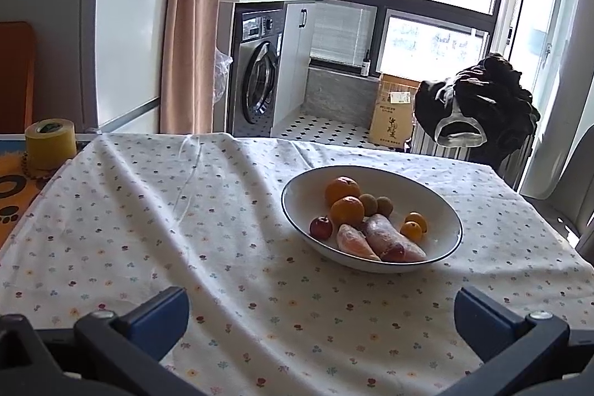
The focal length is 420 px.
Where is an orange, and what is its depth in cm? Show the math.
Location: (338, 189)
Edge pixels: (325, 195), (358, 183)
Size in the image = √((358 - 325)² + (195 - 183)²) = 35 px
True size ≈ 4.1 cm
Depth = focal length · true size / size in the image = 420 · 4.1 / 35 = 49.2 cm
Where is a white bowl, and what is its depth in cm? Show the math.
Location: (304, 204)
Edge pixels: (281, 202), (461, 238)
Size in the image = √((461 - 281)² + (238 - 202)²) = 184 px
True size ≈ 19.9 cm
Depth = focal length · true size / size in the image = 420 · 19.9 / 184 = 45.4 cm
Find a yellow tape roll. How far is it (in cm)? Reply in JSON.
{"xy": [50, 143], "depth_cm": 48.1}
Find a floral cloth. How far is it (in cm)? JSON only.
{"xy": [143, 214], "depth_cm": 42.5}
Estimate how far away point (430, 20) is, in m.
2.645
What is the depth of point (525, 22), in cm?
190.4
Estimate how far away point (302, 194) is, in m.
0.480
